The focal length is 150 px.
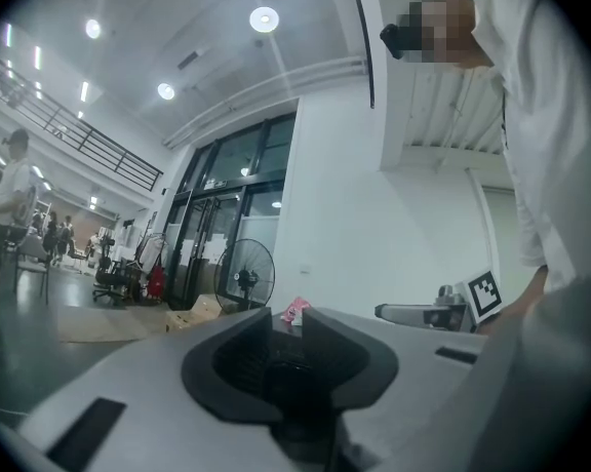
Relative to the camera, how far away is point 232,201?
281.4cm

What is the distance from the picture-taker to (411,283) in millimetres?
1215

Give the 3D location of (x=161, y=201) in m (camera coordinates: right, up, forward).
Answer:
(-3.894, 1.001, 3.580)

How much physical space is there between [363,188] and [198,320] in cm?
237.7

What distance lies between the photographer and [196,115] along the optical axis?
3559 mm

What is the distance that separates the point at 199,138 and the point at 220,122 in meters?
0.925

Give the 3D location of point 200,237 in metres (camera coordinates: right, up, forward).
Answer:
(-1.866, -0.034, 2.745)

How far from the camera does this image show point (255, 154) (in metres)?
2.945

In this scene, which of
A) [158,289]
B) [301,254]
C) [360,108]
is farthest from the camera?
[158,289]

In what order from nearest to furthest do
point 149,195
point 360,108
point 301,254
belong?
point 301,254
point 360,108
point 149,195

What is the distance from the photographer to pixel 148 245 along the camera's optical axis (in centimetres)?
253.0

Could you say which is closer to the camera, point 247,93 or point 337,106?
point 337,106

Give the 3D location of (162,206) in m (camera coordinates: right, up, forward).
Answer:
(-3.765, 0.828, 3.516)

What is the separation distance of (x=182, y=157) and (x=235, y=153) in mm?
2256

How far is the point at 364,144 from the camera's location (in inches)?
69.91

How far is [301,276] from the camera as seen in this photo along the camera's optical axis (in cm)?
158.1

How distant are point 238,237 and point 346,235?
1746 mm

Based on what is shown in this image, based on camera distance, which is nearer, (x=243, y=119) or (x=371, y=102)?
(x=371, y=102)

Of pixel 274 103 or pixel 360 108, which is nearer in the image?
pixel 360 108

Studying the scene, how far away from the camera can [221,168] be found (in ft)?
11.585

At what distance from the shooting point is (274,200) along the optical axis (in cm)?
255.6

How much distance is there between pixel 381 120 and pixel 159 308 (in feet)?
14.705

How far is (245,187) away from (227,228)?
32.39 inches
